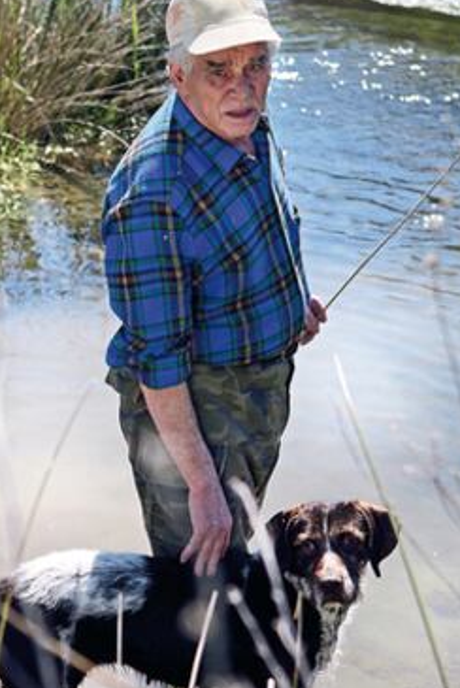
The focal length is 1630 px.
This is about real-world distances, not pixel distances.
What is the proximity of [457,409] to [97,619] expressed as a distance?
2.29 m

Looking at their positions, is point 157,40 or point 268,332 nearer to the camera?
point 268,332

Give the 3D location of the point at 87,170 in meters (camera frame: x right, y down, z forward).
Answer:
(-0.68, -0.83, 7.83)

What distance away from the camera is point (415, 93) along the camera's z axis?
9.27m

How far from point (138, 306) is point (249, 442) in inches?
20.0

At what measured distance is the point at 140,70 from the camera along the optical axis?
8362mm

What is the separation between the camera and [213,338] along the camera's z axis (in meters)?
3.52

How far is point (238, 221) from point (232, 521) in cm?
70

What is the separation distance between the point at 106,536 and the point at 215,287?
4.96 ft

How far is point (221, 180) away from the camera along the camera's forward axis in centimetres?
343

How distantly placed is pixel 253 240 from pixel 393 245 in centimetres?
369

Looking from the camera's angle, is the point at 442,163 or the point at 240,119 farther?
the point at 442,163

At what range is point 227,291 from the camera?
3.48 meters

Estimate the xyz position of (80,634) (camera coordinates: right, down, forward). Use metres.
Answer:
(-0.33, 0.64, 3.58)

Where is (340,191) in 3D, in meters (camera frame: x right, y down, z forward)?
(0.52, -0.72, 7.77)

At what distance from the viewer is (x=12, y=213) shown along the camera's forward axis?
726 centimetres

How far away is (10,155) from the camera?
7.76 meters

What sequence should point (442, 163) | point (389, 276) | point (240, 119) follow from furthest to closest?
point (442, 163), point (389, 276), point (240, 119)

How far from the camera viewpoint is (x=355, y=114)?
8.89 m

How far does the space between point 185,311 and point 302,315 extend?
352 mm

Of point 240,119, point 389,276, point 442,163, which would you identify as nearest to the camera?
point 240,119

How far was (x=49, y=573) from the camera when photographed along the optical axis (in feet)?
11.8

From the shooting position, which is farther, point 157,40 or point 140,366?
point 157,40
